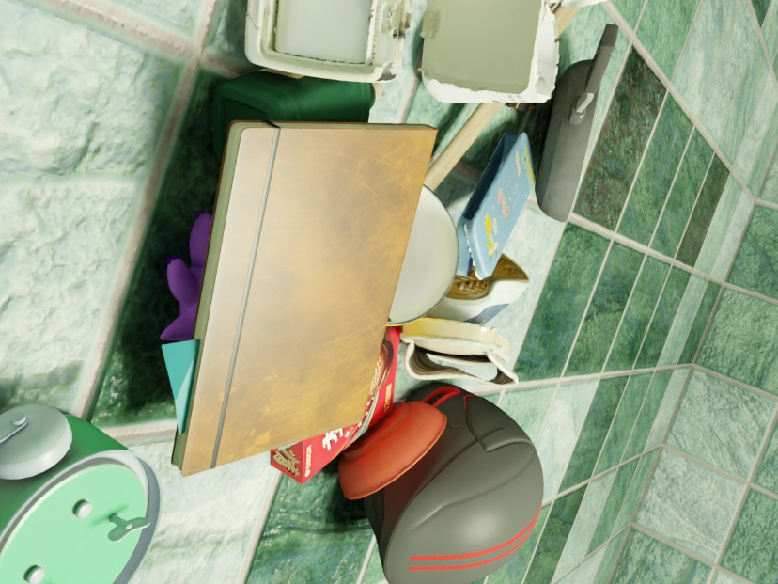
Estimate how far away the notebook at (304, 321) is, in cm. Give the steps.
Edges: (324, 123), (268, 451)
True size ≈ 21.8 cm
Size in the image = √((324 − 268)² + (451 − 123)²) = 333 px
Focal length ≈ 860 px
Depth = focal length × true size / size in the image = 860 × 21.8 / 333 = 56.3 cm
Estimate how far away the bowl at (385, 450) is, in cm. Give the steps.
Edges: (344, 496), (438, 409)
True size ≈ 12.2 cm
Size in the image = √((438 − 344)² + (496 − 409)²) = 128 px
Depth = focal length × true size / size in the image = 860 × 12.2 / 128 = 82.0 cm
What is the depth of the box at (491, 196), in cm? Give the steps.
Edges: (527, 135), (458, 275)
True size ≈ 15.1 cm
Size in the image = √((527 − 458)² + (275 − 135)²) = 156 px
Depth = focal length × true size / size in the image = 860 × 15.1 / 156 = 83.2 cm
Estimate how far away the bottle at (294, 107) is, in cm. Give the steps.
Edges: (210, 127), (375, 88)
True size ≈ 11.4 cm
Size in the image = √((375 − 210)² + (127 − 88)²) = 170 px
Depth = focal length × true size / size in the image = 860 × 11.4 / 170 = 57.7 cm
